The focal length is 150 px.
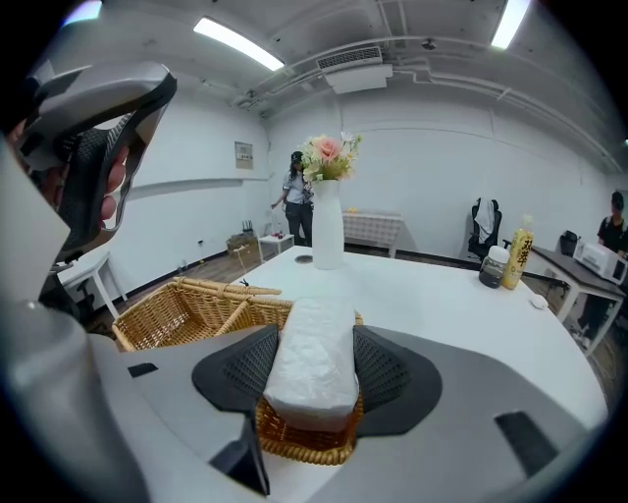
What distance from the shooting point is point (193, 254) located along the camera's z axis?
7.344 feet

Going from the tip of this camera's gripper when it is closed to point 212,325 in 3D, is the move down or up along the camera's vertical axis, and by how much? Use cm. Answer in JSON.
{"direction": "down", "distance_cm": 7.7}

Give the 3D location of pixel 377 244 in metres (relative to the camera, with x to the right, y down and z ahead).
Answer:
(1.178, -0.178, 2.654)

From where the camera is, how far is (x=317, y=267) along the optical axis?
412mm

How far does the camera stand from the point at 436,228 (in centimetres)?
197.9

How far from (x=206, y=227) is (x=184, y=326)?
9.322 ft

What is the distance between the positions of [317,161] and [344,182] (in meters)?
2.537

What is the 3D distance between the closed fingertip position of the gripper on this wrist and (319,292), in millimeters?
219

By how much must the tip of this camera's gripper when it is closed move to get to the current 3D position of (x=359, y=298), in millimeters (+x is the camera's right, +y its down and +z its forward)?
(101, 40, 189)

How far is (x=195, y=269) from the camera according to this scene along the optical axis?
86.34 inches

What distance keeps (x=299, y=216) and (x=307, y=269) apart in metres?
1.869

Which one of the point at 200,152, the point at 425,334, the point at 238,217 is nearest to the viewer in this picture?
the point at 425,334

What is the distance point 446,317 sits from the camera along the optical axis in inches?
8.45

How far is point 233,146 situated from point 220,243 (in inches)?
76.75

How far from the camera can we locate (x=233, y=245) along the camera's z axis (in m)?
2.799

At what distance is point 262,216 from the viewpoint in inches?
137.77

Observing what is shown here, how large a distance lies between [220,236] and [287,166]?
81.31 inches

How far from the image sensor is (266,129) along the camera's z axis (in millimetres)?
2832

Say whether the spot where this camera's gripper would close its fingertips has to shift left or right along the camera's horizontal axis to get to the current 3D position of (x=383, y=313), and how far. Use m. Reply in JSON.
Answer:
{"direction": "right", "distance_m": 0.135}

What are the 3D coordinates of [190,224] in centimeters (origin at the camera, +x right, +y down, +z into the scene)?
(-213.7, -50.3, 209.0)

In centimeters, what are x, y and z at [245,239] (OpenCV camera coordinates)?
(-147.4, -30.8, 298.5)

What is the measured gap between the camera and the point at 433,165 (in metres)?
1.700

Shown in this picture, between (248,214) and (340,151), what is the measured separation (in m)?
3.353

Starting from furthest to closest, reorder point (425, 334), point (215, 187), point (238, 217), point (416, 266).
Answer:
1. point (238, 217)
2. point (215, 187)
3. point (416, 266)
4. point (425, 334)

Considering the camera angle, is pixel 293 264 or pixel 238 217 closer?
pixel 293 264

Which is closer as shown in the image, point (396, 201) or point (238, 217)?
point (396, 201)

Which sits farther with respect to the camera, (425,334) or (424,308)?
(424,308)
